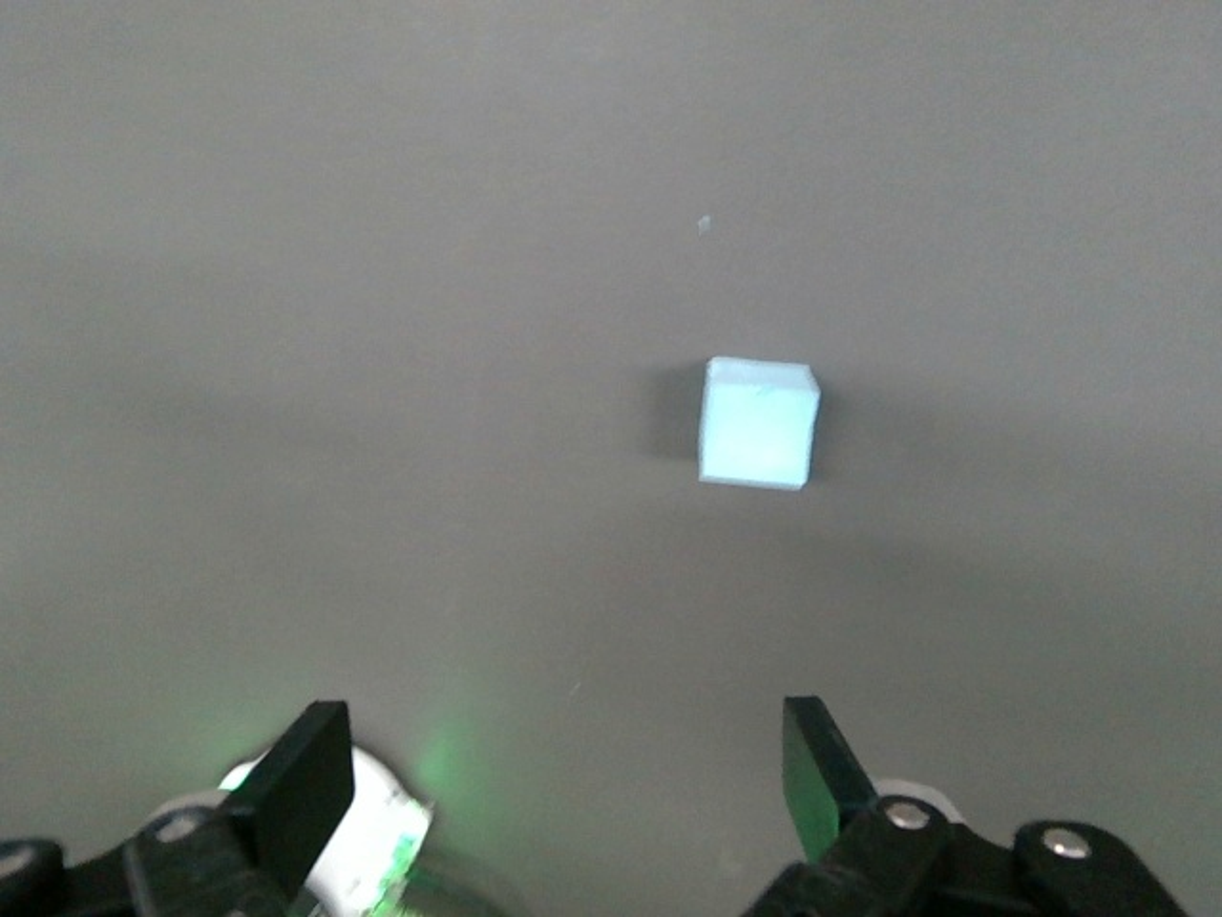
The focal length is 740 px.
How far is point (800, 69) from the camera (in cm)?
40.1
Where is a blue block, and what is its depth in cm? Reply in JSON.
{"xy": [760, 405], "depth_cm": 41.1}
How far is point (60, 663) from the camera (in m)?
0.629
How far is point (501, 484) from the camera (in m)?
0.518
